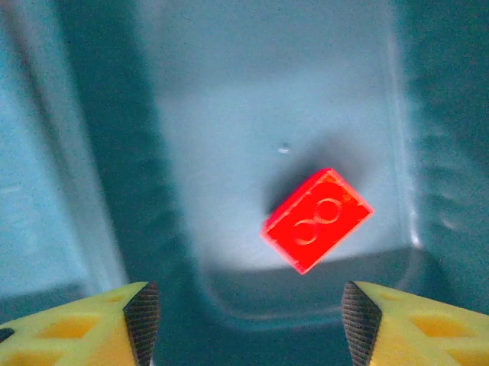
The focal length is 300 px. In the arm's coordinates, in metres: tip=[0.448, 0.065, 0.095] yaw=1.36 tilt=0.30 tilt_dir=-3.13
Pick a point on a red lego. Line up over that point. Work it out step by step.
Red lego: at (325, 210)
Going straight down, the gripper lands at: (259, 219)
Error right in the picture ≈ 0.034 m
Error up in the picture ≈ 0.012 m
Picture right, in the arm's axes = (cos(yaw), sin(yaw)) = (cos(1.36), sin(1.36)) = (0.209, 0.978)
Picture up, in the arm's axes = (-sin(yaw), cos(yaw)) = (-0.978, 0.209)
Move = error right × picture right + error up × picture up = 0.034 × (0.209, 0.978) + 0.012 × (-0.978, 0.209) = (-0.005, 0.036) m
New position = tip + move = (0.448, 0.065) + (-0.005, 0.036) = (0.443, 0.101) m
Length of the move = √((-0.005)² + 0.036²) = 0.036 m
Lined up to begin with (within 0.02 m)? 0.036 ≥ 0.02, so no
